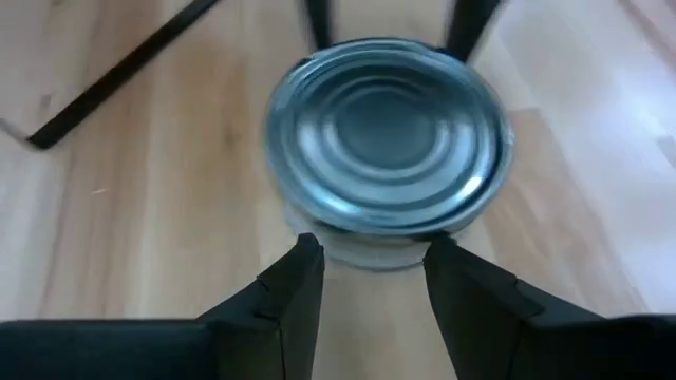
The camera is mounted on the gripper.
Where along the depth axis is the surface at (618, 309), counting from the camera?
Answer:
Approx. 12.1 cm.
Relative to the camera, is the surface at (450, 91) farther off than the surface at (655, 74)?
Answer:
No.
Work out how far the surface at (307, 247) is from the camera's viewpoint.
Answer:
Approx. 9.5 cm.
The surface at (523, 248) is how far from the camera?
Answer:
Approx. 13.1 cm.
